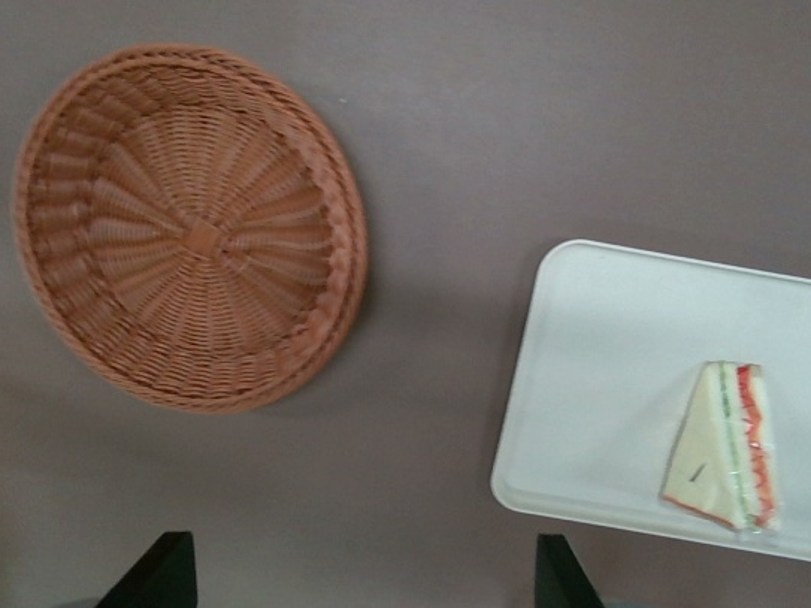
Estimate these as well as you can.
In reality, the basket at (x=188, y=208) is 288 millimetres wide.
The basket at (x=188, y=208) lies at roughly 495 millimetres from the camera.
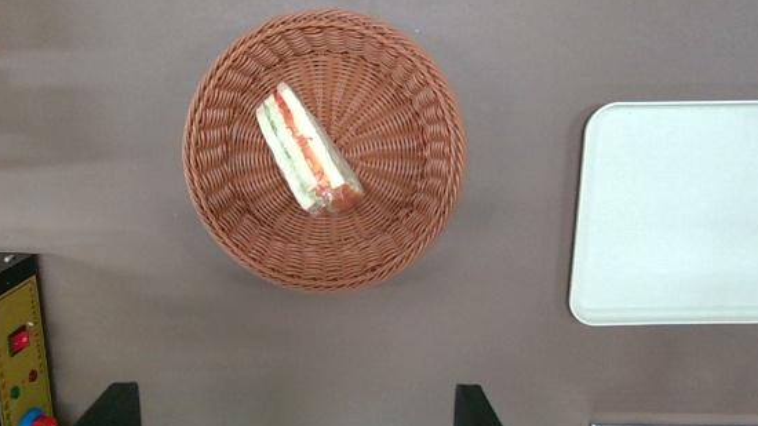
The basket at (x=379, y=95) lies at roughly 576 millimetres from the camera.
